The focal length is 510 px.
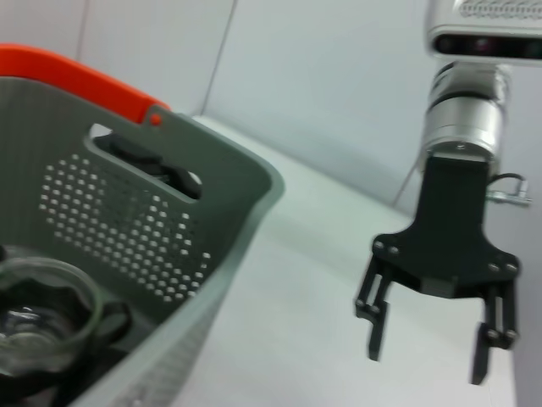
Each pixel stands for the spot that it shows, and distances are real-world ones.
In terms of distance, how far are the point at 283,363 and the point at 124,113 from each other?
0.864 ft

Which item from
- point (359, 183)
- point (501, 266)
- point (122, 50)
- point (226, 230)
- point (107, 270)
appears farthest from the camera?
point (359, 183)

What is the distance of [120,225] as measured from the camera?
44.5 centimetres

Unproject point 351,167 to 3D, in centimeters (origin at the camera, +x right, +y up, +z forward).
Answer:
(14.1, 6.4, 84.5)

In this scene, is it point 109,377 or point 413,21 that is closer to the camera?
point 109,377

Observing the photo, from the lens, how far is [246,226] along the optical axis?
1.022 feet

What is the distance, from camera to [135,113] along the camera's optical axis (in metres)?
0.405

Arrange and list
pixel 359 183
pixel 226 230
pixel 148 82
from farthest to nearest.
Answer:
pixel 359 183 → pixel 148 82 → pixel 226 230

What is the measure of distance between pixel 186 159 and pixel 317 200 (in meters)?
0.411

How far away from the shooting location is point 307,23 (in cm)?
78.4

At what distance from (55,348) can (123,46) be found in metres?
0.421

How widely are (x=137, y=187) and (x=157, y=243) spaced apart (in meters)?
0.050

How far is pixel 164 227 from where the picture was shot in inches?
16.89

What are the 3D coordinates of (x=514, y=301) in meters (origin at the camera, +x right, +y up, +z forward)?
(0.148, -0.056, 0.311)

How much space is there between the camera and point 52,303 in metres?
0.336

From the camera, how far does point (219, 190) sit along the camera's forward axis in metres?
0.394

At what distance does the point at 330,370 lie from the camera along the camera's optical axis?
1.622 feet

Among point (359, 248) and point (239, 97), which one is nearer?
point (359, 248)

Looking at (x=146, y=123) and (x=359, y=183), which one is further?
(x=359, y=183)

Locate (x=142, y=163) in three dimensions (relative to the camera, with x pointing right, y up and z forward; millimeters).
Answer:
(-108, 38, 456)

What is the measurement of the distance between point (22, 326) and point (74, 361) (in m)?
0.042

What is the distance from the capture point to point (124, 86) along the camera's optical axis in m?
0.405

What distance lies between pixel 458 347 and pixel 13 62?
53.3cm
